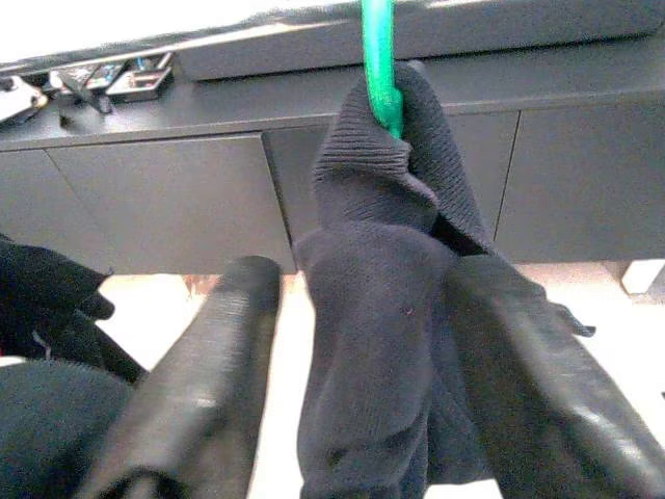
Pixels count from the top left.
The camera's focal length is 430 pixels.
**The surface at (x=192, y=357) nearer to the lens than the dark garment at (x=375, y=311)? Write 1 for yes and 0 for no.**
1

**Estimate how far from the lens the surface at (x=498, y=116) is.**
22.5 inches.

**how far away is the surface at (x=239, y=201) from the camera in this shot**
28.1 inches.

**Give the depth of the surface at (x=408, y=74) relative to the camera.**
3.8 inches.

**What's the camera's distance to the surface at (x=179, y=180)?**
27.2 inches.

